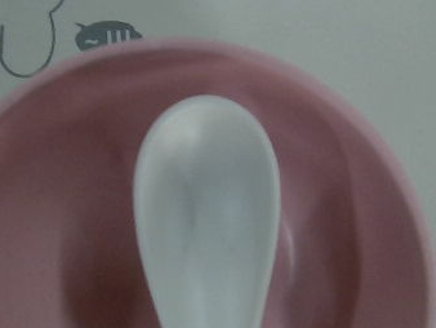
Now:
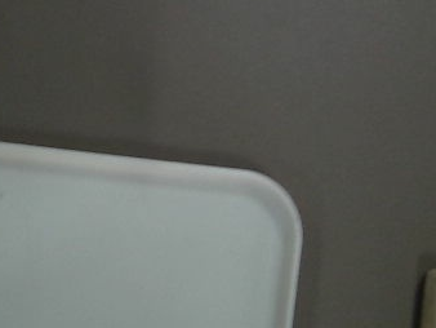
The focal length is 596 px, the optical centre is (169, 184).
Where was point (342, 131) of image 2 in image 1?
out of view
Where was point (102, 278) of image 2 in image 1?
[355, 26]
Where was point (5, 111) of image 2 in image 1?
out of view
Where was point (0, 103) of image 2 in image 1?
out of view
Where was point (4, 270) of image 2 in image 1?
[239, 15]
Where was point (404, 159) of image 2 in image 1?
out of view
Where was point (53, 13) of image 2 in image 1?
out of view
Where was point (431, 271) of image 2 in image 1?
out of view
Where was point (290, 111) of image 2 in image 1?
out of view
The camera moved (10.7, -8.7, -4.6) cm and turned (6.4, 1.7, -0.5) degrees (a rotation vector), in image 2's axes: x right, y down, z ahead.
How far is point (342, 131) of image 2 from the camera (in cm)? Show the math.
In image 1: out of view, so can't triangulate
Estimated depth ≈ 32.4 cm
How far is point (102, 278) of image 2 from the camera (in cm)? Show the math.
In image 1: (355, 26)
Lens distortion: small
Without the rotation = (355, 26) rotated by (-6.4, -1.7, 0.5) degrees = (333, 98)
Disparity in x = 333 − 102 = 231 px
Pixels from centre = 333 − 169 = 164 px
Depth = (focal length × move right − pixels from centre × move ahead) ÷ disparity = (596 × 10.7 − 164 × (-4.6)) ÷ 231 = (6377.2 − (-754.4)) ÷ 231 = 7131.6 ÷ 231 = 30.9 cm
